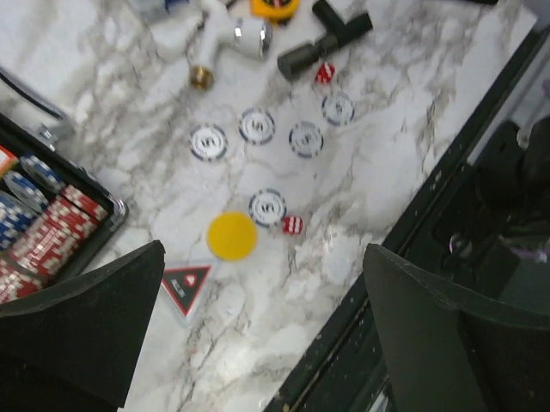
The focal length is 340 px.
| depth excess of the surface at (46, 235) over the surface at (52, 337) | 0.191 metres |
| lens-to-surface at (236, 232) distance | 0.346 metres |
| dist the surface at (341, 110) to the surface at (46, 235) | 0.320 metres |
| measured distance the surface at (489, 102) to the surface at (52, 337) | 0.527 metres |
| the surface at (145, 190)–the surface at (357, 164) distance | 0.234 metres |
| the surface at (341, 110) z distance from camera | 0.392 metres |
